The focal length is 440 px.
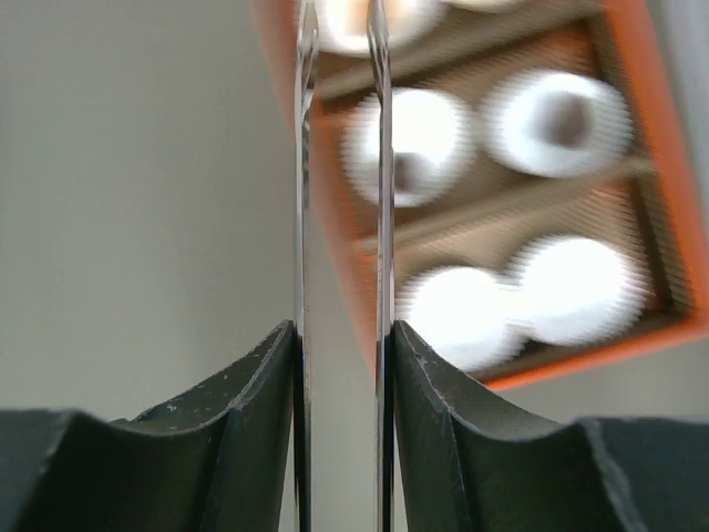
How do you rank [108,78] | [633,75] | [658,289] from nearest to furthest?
[633,75] → [658,289] → [108,78]

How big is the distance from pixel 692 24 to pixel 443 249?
0.233 meters

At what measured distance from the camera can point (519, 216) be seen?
11.94 inches

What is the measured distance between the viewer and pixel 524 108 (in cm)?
28.4

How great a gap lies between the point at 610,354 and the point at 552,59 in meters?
0.197

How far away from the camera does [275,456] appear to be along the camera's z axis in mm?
101

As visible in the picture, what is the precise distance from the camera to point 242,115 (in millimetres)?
330

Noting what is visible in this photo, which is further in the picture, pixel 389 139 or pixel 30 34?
pixel 30 34

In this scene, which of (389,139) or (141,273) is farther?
(141,273)

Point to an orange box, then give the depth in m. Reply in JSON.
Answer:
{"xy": [598, 356], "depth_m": 0.268}

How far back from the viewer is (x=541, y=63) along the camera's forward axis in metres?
0.290

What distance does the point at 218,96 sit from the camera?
331 mm

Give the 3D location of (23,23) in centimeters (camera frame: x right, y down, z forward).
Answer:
(-26.4, -19.6, 34.3)

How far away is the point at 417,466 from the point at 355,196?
220mm

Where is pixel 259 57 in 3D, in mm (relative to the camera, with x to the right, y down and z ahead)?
(-72, -161, 327)

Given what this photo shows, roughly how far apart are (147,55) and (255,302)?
20.9cm

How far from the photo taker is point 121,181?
13.39 inches

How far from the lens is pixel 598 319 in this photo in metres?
0.281
